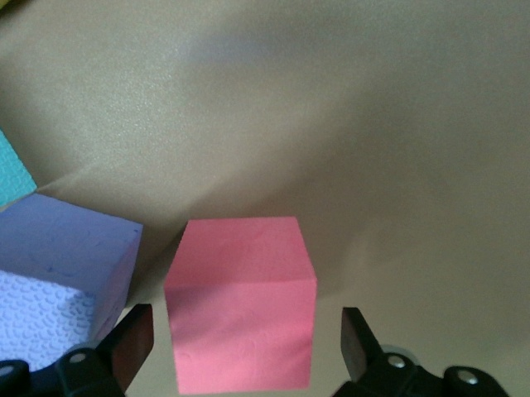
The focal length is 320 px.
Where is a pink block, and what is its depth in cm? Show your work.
Position in the image: (241, 302)
Edges: (167, 308), (314, 301)
Size in pixels = √((314 - 167)² + (308 - 301)²) = 147 px
True size ≈ 5.8 cm
Distance = focal length · true size / size in pixels = 320 · 5.8 / 147 = 12.6 cm
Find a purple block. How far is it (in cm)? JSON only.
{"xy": [62, 274], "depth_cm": 12.4}
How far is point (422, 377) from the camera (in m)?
0.103
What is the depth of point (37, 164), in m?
0.162
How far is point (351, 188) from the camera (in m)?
0.174
